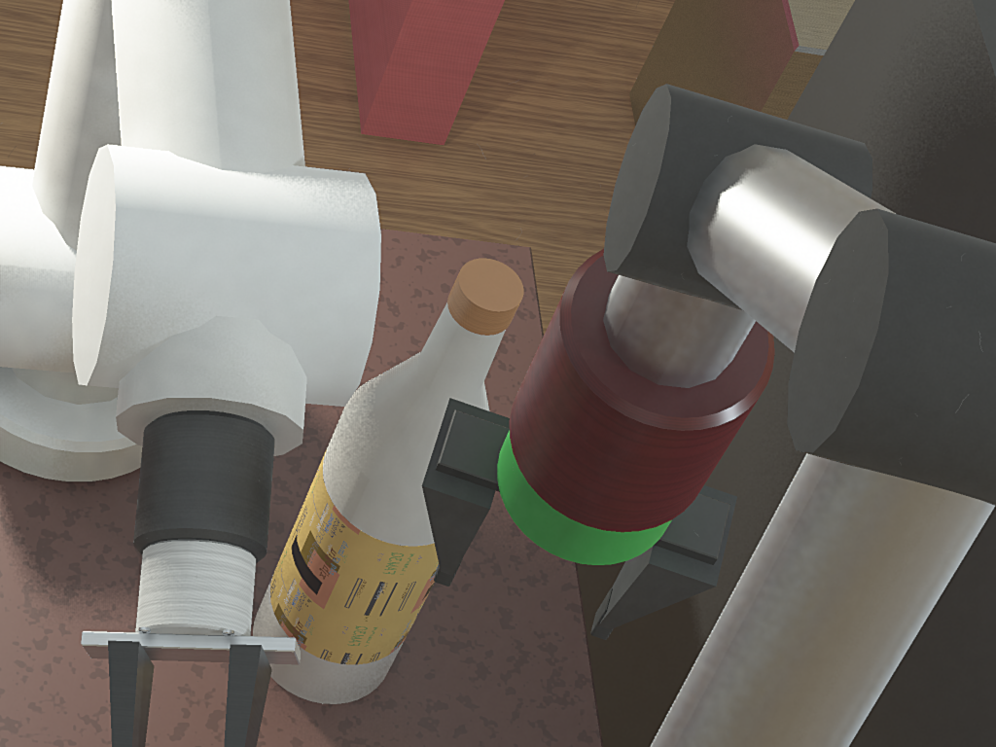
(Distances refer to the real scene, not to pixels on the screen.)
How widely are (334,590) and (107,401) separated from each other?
0.190m

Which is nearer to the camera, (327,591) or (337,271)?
(337,271)

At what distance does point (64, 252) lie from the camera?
1228 millimetres

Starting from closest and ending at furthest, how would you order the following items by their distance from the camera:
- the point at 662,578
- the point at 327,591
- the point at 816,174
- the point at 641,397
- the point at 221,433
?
1. the point at 816,174
2. the point at 641,397
3. the point at 662,578
4. the point at 221,433
5. the point at 327,591

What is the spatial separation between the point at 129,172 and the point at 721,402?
337 mm

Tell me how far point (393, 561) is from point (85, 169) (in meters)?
0.245

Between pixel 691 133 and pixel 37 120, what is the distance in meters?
1.797

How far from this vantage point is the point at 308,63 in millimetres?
2581

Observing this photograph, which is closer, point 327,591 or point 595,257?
point 595,257

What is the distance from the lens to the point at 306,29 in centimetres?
261.1

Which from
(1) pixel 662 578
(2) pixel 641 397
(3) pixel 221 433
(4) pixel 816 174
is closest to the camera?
(4) pixel 816 174

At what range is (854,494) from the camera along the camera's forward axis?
1.858ft

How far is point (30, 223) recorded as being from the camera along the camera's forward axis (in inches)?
48.24

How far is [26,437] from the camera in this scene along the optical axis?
1.284 meters

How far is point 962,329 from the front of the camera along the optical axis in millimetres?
534

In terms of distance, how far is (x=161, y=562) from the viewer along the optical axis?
99.8 cm

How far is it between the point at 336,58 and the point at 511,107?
0.195 metres

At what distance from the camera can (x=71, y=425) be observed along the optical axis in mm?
1293

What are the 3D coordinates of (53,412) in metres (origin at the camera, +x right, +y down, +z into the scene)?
(-0.234, 0.021, 1.295)

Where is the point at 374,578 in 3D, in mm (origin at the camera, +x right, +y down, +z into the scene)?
(-59, 99, 1188)

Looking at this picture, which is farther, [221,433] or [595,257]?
[221,433]

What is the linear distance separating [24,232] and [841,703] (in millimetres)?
714

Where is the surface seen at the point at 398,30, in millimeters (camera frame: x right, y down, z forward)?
(-99, -339, 2431)
